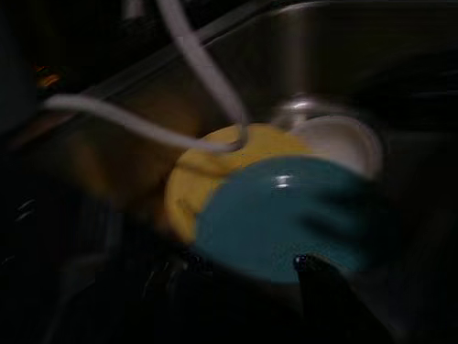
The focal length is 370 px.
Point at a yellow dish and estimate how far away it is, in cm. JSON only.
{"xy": [199, 172], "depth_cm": 50.9}
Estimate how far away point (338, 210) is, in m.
0.390
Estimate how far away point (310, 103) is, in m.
0.621
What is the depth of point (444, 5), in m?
0.467
